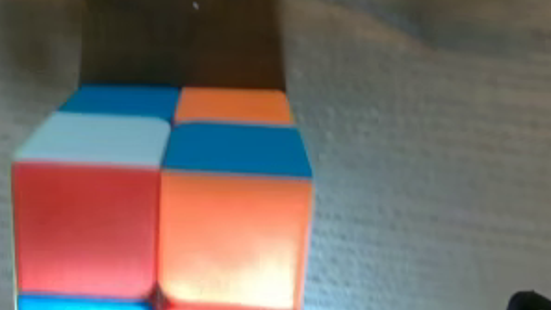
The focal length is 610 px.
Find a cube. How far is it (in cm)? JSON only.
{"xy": [160, 173], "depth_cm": 9.5}
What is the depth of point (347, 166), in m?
0.147
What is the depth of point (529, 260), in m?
0.152
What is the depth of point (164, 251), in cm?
9.8
